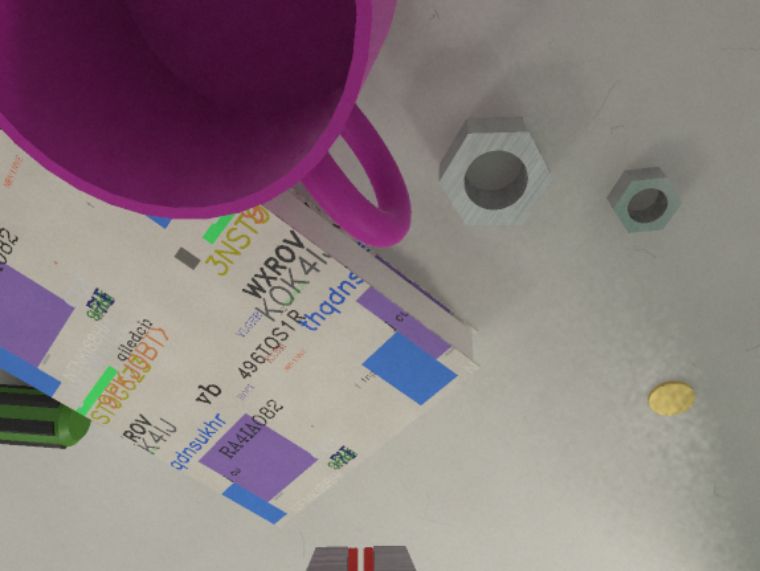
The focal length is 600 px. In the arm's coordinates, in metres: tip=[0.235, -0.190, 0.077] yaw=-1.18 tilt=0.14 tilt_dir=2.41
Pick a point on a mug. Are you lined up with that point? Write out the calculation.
Mug: at (186, 86)
Where the gripper would land: (409, 182)
Offset right in the picture ≈ -0.076 m
Offset up in the picture ≈ 0.033 m
Picture right, in the arm's axes = (cos(yaw), sin(yaw)) = (cos(-1.18), sin(-1.18)) = (0.381, -0.925)
Picture up, in the arm's axes = (-sin(yaw), cos(yaw)) = (0.925, 0.381)
Move = offset right × picture right + offset up × picture up = -0.076 × (0.381, -0.925) + 0.033 × (0.925, 0.381) = (0.002, 0.083) m
New position = tip + move = (0.235, -0.190) + (0.002, 0.083) = (0.237, -0.107) m
Distance to move = √(0.002² + 0.083²) = 0.083 m
Lined up (within 0.02 m)? 0.083 ≥ 0.02, so no
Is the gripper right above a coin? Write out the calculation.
Coin: at (671, 398)
Where the gripper would land: (409, 182)
Offset right in the picture ≈ 0.116 m
Offset up in the picture ≈ -0.092 m
Picture right, in the arm's axes = (cos(yaw), sin(yaw)) = (cos(-1.18), sin(-1.18)) = (0.381, -0.925)
Picture up, in the arm's axes = (-sin(yaw), cos(yaw)) = (0.925, 0.381)
Move = offset right × picture right + offset up × picture up = 0.116 × (0.381, -0.925) + (-0.092) × (0.925, 0.381) = (-0.041, -0.142) m
New position = tip + move = (0.235, -0.190) + (-0.041, -0.142) = (0.194, -0.332) m
Distance to move = √((-0.041)² + (-0.142)²) = 0.148 m
Lined up (within 0.02 m)? 0.148 ≥ 0.02, so no
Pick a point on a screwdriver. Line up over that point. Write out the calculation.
Screwdriver: at (17, 417)
Where the gripper would land: (409, 182)
Offset right in the picture ≈ -0.174 m
Offset up in the picture ≈ -0.113 m
Picture right, in the arm's axes = (cos(yaw), sin(yaw)) = (cos(-1.18), sin(-1.18)) = (0.381, -0.925)
Picture up, in the arm's axes = (-sin(yaw), cos(yaw)) = (0.925, 0.381)
Move = offset right × picture right + offset up × picture up = -0.174 × (0.381, -0.925) + (-0.113) × (0.925, 0.381) = (-0.171, 0.118) m
New position = tip + move = (0.235, -0.190) + (-0.171, 0.118) = (0.064, -0.072) m
Distance to move = √((-0.171)² + 0.118²) = 0.208 m
Lined up before the move (within 0.02 m)? 0.208 ≥ 0.02, so no
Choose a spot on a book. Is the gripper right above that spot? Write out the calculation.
Book: at (191, 321)
Where the gripper would land: (409, 182)
Offset right in the picture ≈ -0.081 m
Offset up in the picture ≈ -0.051 m
Picture right, in the arm's axes = (cos(yaw), sin(yaw)) = (cos(-1.18), sin(-1.18)) = (0.381, -0.925)
Picture up, in the arm's axes = (-sin(yaw), cos(yaw)) = (0.925, 0.381)
Move = offset right × picture right + offset up × picture up = -0.081 × (0.381, -0.925) + (-0.051) × (0.925, 0.381) = (-0.078, 0.055) m
New position = tip + move = (0.235, -0.190) + (-0.078, 0.055) = (0.157, -0.135) m
Distance to move = √((-0.078)² + 0.055²) = 0.095 m
Lined up (within 0.02 m)? 0.095 ≥ 0.02, so no
